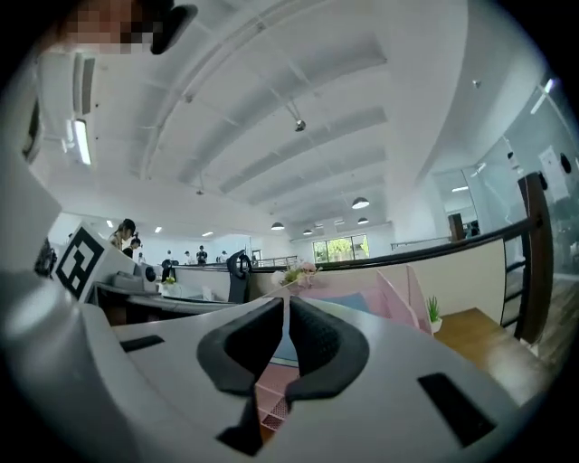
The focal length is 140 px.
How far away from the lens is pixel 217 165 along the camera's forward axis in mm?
3317

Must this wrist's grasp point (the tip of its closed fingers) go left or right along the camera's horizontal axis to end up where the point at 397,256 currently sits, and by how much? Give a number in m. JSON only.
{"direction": "right", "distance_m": 0.535}

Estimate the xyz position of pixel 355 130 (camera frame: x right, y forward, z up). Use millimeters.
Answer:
(1552, 2537, 2251)

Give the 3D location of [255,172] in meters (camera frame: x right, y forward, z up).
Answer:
(-0.973, 3.852, 1.696)

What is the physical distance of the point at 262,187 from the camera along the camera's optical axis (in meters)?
4.617

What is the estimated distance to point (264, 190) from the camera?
4.770 m

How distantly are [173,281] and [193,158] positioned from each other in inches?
116.15

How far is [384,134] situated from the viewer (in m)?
2.587

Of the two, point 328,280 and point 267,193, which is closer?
point 328,280

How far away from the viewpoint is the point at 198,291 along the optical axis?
4.048ft

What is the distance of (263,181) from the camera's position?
169.12 inches

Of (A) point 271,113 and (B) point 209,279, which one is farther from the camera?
(A) point 271,113

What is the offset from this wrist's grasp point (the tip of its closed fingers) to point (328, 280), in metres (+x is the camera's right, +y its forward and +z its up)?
(0.192, 0.477, -0.183)

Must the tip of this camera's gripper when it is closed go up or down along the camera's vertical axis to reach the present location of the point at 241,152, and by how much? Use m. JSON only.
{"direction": "up", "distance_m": 1.945}

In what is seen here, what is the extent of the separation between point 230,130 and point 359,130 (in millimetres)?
2865

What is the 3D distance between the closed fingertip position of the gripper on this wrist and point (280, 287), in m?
0.465

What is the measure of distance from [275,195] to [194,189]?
295.0 cm

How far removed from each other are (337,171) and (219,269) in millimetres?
4263

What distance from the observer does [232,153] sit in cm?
298.4

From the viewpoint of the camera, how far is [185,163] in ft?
9.490

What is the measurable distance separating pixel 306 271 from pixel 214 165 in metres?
3.924

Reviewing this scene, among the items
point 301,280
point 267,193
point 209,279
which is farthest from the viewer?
point 267,193

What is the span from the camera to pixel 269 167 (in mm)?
3661

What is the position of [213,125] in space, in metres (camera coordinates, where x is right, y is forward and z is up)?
(-1.465, 2.116, 2.052)

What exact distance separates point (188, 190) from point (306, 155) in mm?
4036

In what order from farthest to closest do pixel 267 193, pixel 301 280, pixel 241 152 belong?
pixel 267 193, pixel 241 152, pixel 301 280

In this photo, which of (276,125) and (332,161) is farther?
(332,161)
